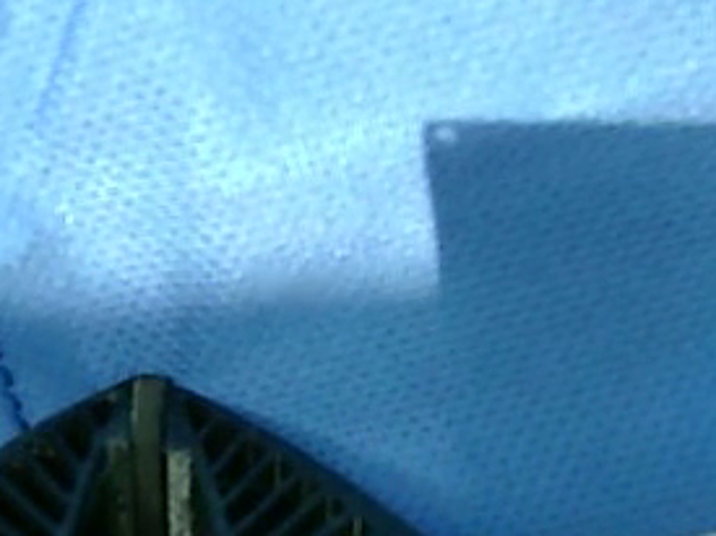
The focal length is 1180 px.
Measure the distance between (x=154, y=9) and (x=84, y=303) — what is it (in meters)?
0.03

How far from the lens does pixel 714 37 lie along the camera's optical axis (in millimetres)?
120

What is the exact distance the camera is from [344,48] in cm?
11.7

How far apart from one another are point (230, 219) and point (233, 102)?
12mm

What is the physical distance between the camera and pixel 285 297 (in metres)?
0.12

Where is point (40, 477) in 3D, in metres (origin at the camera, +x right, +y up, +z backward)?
(-0.029, -0.019, -0.108)

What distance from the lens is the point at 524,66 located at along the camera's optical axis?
12.0 cm

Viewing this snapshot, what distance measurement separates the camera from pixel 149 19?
0.11 meters

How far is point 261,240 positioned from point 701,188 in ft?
0.15

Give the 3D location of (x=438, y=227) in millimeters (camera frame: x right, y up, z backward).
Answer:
(8, 4, -124)

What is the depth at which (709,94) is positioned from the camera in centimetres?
12.2

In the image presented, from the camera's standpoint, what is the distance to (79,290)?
4.71 inches

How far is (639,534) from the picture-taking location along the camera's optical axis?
135 millimetres

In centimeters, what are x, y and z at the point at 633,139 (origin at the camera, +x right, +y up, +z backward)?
(2.8, 1.3, -12.3)

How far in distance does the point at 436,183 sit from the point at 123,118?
33 mm

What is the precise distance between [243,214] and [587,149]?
0.117 feet

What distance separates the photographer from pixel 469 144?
4.80 inches
